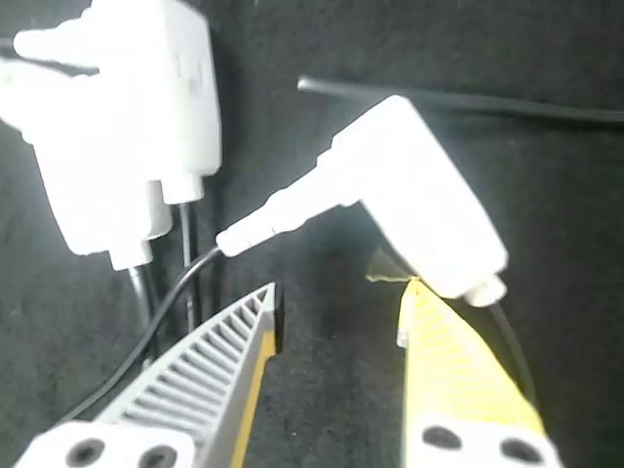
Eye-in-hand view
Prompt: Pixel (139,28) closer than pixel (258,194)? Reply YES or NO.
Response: YES

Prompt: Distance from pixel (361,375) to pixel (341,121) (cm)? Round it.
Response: 8 cm

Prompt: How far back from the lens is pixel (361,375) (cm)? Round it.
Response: 14 cm

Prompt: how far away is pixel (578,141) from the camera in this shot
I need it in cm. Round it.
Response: 13 cm

